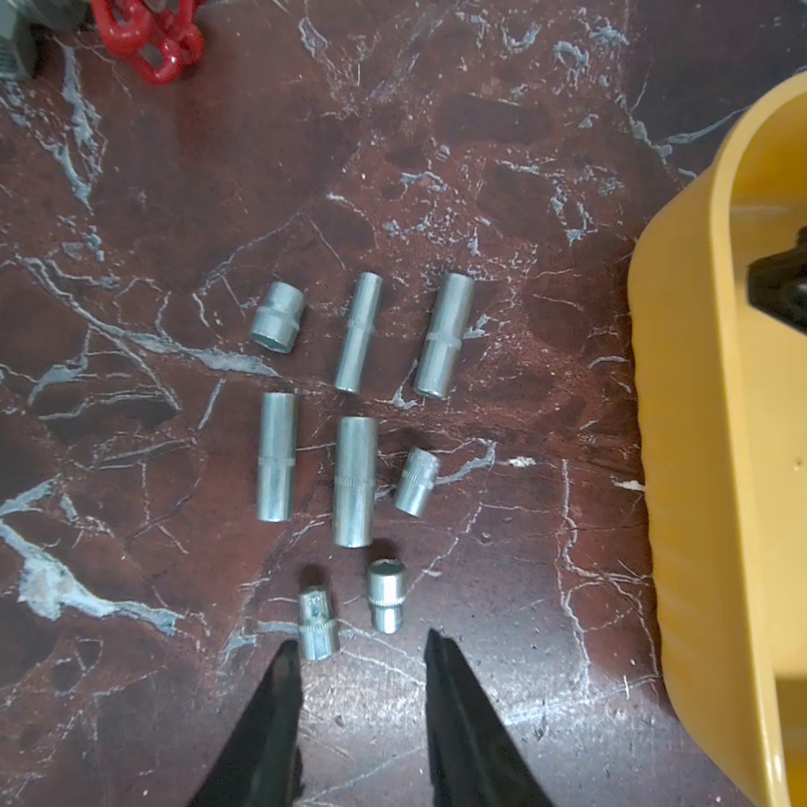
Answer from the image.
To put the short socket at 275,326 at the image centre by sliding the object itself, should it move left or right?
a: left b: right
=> b
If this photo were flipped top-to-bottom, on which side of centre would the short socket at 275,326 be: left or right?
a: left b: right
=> a
